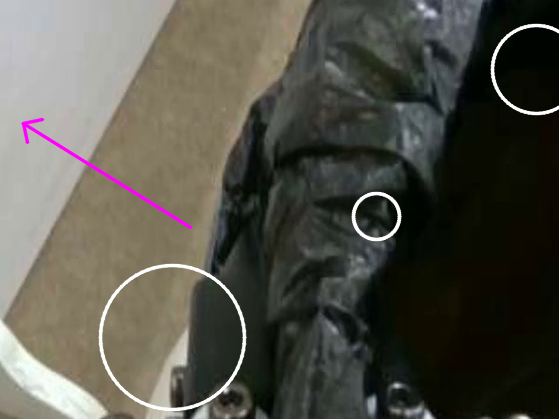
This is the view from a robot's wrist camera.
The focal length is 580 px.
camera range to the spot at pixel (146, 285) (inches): 24.8
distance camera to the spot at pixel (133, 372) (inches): 22.6
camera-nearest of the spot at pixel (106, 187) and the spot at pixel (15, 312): spot at pixel (15, 312)
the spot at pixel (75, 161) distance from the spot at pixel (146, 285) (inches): 5.1
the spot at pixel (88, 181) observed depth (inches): 26.6
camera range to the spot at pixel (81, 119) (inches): 24.4
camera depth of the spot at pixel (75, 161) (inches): 24.8
